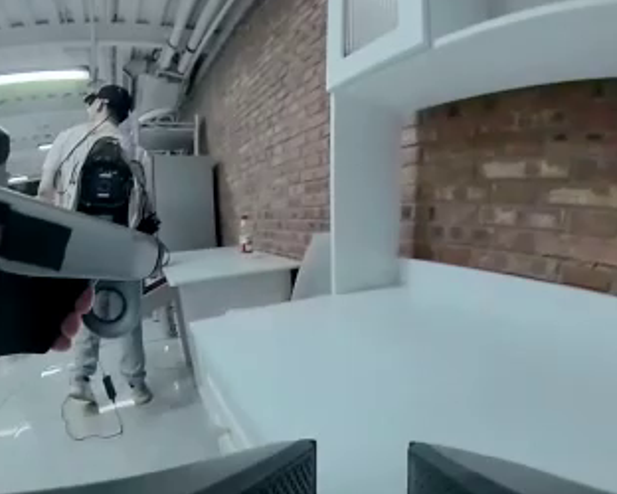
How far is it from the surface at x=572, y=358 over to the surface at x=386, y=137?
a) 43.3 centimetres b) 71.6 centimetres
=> b) 71.6 centimetres
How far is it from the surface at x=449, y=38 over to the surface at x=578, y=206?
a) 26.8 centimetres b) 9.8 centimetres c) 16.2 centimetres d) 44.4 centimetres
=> d) 44.4 centimetres
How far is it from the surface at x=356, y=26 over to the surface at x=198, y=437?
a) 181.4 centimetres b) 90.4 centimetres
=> a) 181.4 centimetres
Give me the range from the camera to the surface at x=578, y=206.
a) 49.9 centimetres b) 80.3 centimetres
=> a) 49.9 centimetres
